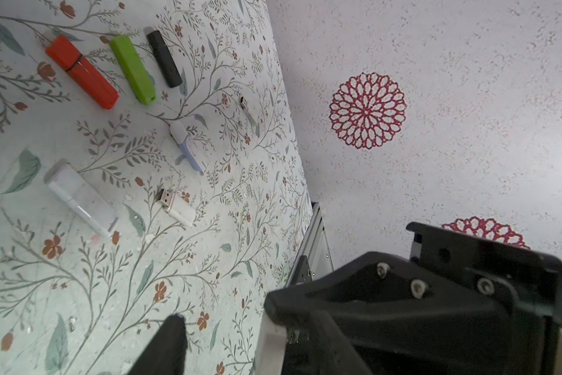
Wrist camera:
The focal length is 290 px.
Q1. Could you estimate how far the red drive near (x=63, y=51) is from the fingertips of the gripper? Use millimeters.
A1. 208

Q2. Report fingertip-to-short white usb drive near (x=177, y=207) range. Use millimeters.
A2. 197

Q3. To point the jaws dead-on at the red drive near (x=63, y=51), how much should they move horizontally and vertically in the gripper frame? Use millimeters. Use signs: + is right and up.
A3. (-132, 64)

